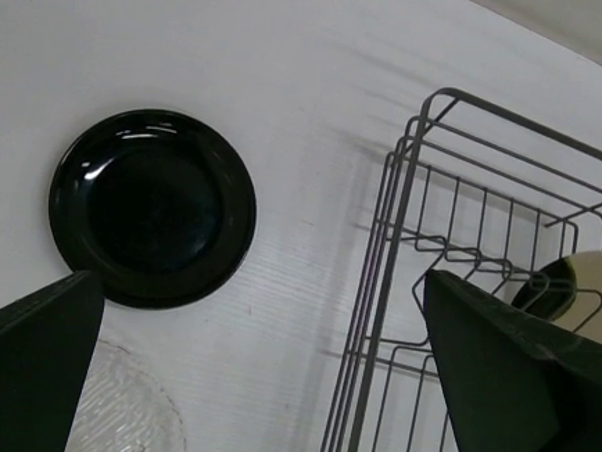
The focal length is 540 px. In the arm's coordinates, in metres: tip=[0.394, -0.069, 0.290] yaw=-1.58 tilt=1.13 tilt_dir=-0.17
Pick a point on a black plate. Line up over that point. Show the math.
Black plate: at (151, 200)
Spot straight below the gripper: (157, 318)
Error right in the picture ≈ -0.008 m
Error up in the picture ≈ 0.087 m
Picture right, in the arm's axes = (cos(yaw), sin(yaw)) = (cos(-1.58), sin(-1.58)) = (-0.009, -1.000)
Picture up, in the arm's axes = (-sin(yaw), cos(yaw)) = (1.000, -0.009)
Move = error right · picture right + error up · picture up = -0.008 · (-0.009, -1.000) + 0.087 · (1.000, -0.009) = (0.087, 0.007) m
Target = tip + move = (0.394, -0.069) + (0.087, 0.007) = (0.481, -0.062) m
Distance to move = √(0.087² + 0.007²) = 0.087 m
Lined up to begin with (within 0.02 m)? 0.087 ≥ 0.02, so no
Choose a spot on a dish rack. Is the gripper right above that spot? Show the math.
Dish rack: at (475, 207)
Spot straight below the gripper: (157, 318)
Error right in the picture ≈ 0.288 m
Error up in the picture ≈ 0.103 m
Picture right, in the arm's axes = (cos(yaw), sin(yaw)) = (cos(-1.58), sin(-1.58)) = (-0.009, -1.000)
Picture up, in the arm's axes = (-sin(yaw), cos(yaw)) = (1.000, -0.009)
Move = error right · picture right + error up · picture up = 0.288 · (-0.009, -1.000) + 0.103 · (1.000, -0.009) = (0.100, -0.289) m
Target = tip + move = (0.394, -0.069) + (0.100, -0.289) = (0.494, -0.358) m
Distance to move = √(0.100² + (-0.289)²) = 0.306 m
Lined up (within 0.02 m)? 0.306 ≥ 0.02, so no
